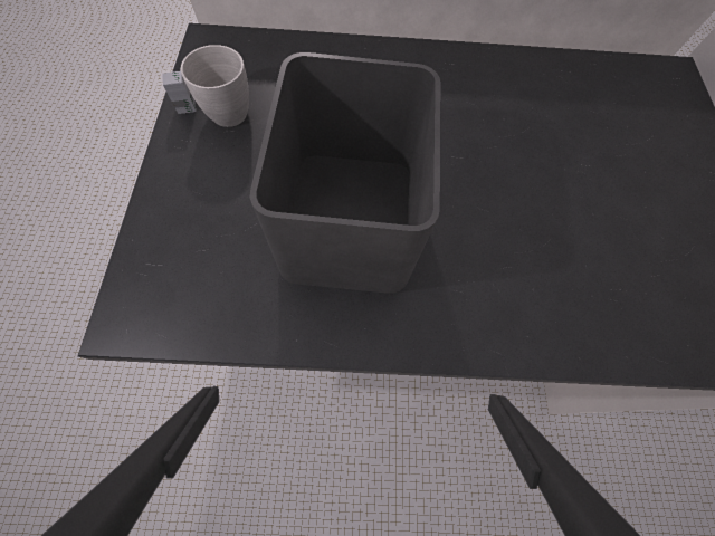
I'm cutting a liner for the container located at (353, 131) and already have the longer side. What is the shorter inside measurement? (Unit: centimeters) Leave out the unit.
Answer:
18.4
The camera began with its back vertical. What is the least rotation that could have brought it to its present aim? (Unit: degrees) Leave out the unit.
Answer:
67
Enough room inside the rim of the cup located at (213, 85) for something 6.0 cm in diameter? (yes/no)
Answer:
yes
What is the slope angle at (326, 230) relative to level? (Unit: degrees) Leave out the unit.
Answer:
90
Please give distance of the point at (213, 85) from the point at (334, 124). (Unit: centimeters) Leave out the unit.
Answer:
25.8
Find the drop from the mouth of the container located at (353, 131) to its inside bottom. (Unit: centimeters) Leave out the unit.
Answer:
18.7
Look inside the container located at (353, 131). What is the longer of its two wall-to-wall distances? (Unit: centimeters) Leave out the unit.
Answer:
22.7
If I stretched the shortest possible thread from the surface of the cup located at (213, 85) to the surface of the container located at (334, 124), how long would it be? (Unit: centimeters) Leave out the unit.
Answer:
12.1
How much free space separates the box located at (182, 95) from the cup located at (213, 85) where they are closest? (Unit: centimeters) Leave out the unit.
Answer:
1.3
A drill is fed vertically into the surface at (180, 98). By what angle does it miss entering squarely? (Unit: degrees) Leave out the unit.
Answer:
90
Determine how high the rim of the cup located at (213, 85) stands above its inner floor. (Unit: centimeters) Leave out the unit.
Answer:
9.5
